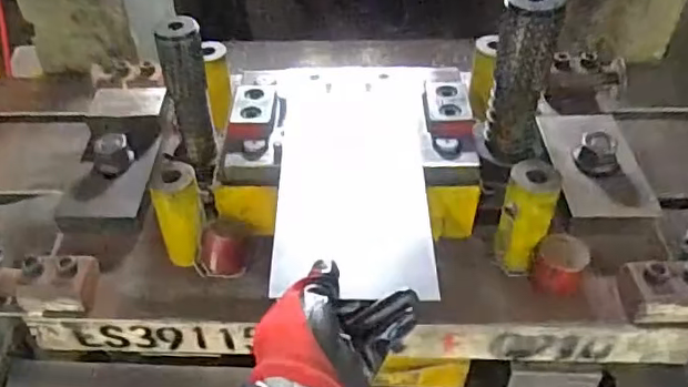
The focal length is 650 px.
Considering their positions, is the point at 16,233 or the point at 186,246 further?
the point at 16,233

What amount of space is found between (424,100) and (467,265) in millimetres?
160

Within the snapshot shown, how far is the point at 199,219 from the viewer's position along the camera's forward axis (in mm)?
557

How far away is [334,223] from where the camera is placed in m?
0.513

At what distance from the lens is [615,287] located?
0.571 metres

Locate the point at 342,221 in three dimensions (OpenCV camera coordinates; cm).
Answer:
(-0.2, 2.2, 51.5)

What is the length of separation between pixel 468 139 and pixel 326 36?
2307 mm

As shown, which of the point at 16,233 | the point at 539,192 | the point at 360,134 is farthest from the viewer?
the point at 16,233

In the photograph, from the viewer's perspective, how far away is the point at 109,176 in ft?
2.118

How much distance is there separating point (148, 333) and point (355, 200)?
21.9 centimetres

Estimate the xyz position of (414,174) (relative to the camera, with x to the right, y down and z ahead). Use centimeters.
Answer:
(5.9, -1.6, 55.6)

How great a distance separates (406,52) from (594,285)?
3.533 ft

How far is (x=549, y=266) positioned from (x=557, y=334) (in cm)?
5.6

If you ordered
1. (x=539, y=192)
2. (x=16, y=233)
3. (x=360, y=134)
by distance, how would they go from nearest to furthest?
(x=539, y=192)
(x=360, y=134)
(x=16, y=233)

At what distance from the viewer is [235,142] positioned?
0.587 metres

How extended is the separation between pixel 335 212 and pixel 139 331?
20.8cm

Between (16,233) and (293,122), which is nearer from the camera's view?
(293,122)

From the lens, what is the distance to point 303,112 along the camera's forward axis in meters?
0.618

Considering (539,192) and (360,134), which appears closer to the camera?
(539,192)

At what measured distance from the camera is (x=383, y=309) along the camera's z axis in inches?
17.50

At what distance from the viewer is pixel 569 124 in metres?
0.695

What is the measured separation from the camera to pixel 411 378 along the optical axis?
62.2 cm

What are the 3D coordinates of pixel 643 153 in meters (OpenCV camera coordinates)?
(0.450, -0.060, 1.018)
